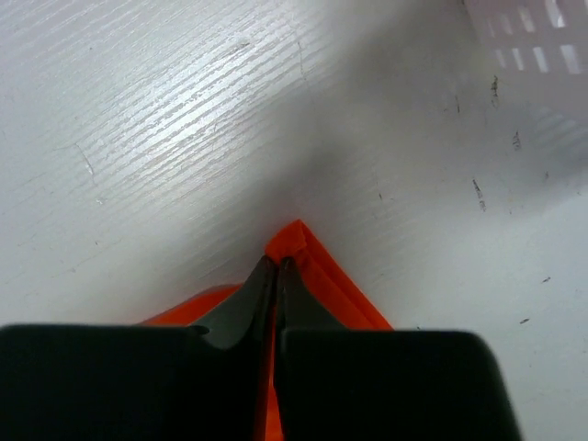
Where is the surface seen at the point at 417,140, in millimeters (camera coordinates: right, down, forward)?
(48, -33, 140)

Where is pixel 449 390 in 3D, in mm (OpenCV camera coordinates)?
(13, 14, 30)

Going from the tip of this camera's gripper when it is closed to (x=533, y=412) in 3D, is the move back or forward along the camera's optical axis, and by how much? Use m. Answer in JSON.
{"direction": "forward", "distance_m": 0.035}

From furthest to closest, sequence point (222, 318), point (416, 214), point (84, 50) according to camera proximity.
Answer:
point (416, 214) → point (84, 50) → point (222, 318)

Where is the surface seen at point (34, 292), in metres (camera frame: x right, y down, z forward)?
(-0.108, 0.028, 0.148)

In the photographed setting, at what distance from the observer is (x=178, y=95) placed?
13.0 centimetres

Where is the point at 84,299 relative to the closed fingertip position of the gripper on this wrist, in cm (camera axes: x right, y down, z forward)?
(-8.2, 1.5, 0.1)

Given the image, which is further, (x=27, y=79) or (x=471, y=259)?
(x=471, y=259)

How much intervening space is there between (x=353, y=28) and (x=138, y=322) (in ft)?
0.48

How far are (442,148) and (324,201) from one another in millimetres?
51

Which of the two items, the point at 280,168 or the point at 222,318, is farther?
the point at 280,168

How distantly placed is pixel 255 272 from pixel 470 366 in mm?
95

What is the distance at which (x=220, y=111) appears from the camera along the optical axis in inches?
5.20

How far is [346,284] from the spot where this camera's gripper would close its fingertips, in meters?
0.03

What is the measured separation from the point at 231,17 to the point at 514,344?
18.7 cm

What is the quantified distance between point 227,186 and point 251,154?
0.050 feet

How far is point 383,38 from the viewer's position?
0.13 meters

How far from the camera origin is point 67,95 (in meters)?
0.13

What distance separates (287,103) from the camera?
13.3 cm

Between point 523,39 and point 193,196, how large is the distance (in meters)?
0.12

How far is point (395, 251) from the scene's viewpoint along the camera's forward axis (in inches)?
6.01

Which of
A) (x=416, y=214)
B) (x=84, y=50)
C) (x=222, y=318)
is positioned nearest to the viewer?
(x=222, y=318)

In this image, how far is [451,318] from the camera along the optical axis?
16.4 centimetres

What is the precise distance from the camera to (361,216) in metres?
0.15

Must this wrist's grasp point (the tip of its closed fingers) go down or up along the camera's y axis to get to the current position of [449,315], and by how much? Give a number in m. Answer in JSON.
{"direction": "down", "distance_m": 0.024}

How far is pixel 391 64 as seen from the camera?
5.17 inches

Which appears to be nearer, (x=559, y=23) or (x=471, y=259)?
(x=559, y=23)
